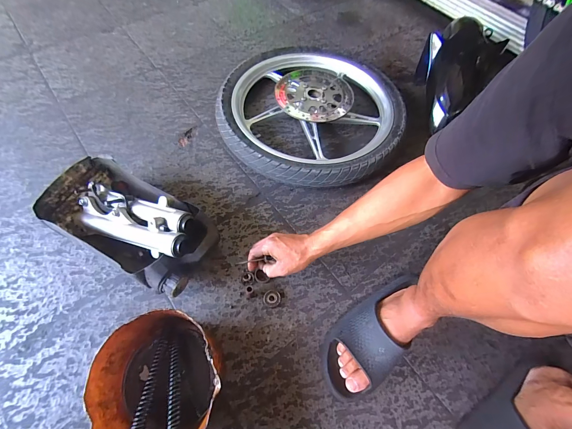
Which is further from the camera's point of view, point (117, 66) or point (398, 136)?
point (117, 66)

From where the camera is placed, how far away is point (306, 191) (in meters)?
0.682

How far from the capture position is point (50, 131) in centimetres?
72.5

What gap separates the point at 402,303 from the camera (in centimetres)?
48.0

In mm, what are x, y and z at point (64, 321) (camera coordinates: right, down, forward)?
(-420, 202, 514)

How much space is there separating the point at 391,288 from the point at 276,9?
1.128 m

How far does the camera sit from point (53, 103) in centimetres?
77.3

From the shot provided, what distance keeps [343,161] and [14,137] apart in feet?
2.798

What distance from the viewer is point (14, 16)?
3.117 feet

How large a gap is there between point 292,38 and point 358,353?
1.029 meters

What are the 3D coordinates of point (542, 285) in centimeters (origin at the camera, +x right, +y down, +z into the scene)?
(16.0, 4.4, 16.9)

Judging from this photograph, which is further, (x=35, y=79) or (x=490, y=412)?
(x=35, y=79)

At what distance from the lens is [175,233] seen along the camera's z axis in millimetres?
478

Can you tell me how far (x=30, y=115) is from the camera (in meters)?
0.746

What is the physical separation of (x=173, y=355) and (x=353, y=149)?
0.648 meters

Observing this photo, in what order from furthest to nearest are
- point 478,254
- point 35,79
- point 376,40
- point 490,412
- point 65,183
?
point 376,40
point 35,79
point 65,183
point 490,412
point 478,254

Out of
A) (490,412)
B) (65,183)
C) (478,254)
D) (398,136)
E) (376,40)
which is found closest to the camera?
(478,254)

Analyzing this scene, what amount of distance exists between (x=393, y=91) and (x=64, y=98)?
955 millimetres

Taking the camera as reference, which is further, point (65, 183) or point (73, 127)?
point (73, 127)

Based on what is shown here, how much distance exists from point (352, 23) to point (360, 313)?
1.084 meters

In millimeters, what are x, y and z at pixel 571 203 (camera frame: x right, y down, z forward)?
(177, -7, 168)

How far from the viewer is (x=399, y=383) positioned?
1.628 feet

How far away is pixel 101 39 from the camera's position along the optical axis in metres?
0.912
